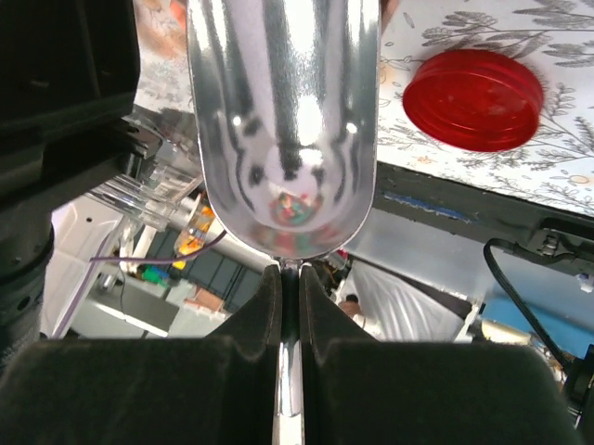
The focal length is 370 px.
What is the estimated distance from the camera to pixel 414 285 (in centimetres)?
101.5

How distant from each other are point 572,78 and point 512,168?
8.7 centimetres

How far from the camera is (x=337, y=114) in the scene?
11.6 cm

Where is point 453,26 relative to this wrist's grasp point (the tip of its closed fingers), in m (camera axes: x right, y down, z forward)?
(0.066, -0.102, 0.001)

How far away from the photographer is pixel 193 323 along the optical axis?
9.433 ft

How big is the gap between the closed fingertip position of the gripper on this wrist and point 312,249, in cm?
2.3

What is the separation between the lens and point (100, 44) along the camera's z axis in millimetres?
124

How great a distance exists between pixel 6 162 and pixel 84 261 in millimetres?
415

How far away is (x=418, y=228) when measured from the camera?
0.440 m

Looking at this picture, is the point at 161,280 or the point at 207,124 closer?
the point at 207,124

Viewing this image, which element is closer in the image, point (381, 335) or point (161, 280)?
point (381, 335)

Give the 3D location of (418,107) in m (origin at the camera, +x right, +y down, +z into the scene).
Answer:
(0.064, -0.064, 0.193)

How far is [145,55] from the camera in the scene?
0.323 meters

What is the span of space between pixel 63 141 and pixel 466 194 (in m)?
0.280

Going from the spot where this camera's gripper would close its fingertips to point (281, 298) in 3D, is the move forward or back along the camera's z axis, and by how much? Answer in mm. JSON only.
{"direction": "back", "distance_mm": 41}

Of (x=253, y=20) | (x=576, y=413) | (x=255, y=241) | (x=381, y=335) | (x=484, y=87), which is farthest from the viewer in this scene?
(x=381, y=335)

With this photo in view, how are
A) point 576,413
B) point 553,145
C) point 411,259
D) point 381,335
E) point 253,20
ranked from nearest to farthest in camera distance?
point 253,20
point 553,145
point 576,413
point 411,259
point 381,335

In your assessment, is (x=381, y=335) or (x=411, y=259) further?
(x=381, y=335)

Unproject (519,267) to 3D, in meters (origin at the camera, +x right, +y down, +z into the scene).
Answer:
(0.249, 0.046, 0.406)

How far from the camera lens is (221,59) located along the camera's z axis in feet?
0.350

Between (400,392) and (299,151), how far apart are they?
0.321 feet

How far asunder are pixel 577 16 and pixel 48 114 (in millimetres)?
172

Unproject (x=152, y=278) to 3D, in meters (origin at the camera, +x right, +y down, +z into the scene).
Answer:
(-1.204, 0.433, 3.025)

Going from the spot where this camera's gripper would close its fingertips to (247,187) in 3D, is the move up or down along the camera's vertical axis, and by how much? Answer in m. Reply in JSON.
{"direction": "up", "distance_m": 0.032}

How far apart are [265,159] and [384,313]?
39.09 inches

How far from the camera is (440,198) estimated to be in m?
0.331

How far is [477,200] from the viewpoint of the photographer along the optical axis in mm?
299
